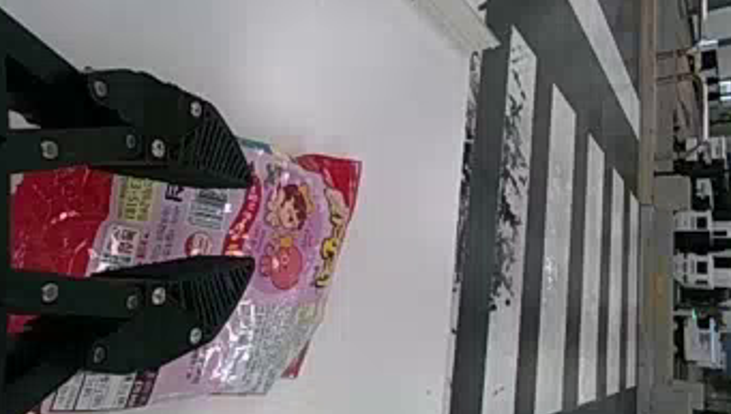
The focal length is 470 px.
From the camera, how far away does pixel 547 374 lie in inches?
115.47

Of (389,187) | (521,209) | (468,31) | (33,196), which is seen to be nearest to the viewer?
(33,196)

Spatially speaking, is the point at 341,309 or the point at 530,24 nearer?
the point at 341,309

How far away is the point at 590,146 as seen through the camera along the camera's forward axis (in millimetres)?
3902

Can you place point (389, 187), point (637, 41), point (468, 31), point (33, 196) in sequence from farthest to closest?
point (637, 41), point (468, 31), point (389, 187), point (33, 196)

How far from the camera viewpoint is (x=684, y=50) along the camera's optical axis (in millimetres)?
7056

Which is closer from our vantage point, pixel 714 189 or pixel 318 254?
pixel 318 254

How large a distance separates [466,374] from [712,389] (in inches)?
487.74

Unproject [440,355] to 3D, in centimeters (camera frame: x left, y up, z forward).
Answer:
(-9.0, -17.7, 54.7)

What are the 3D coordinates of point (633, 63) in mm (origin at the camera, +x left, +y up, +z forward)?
(-3359, 1803, 5614)

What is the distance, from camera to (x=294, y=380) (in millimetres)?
379

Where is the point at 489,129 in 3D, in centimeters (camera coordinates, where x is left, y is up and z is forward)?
(-64.8, 40.0, 238.6)

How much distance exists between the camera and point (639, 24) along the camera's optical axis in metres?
6.006

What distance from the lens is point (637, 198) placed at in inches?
218.69

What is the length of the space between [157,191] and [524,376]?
279.9 centimetres

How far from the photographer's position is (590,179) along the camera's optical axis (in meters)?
3.874

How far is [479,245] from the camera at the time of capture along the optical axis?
2245mm

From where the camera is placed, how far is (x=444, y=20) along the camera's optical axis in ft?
1.863

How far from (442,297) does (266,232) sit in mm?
320

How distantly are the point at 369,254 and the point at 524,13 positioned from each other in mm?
2834

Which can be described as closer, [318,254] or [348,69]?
[318,254]

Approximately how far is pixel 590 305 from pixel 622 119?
94.79 inches

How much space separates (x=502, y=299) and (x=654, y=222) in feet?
16.210
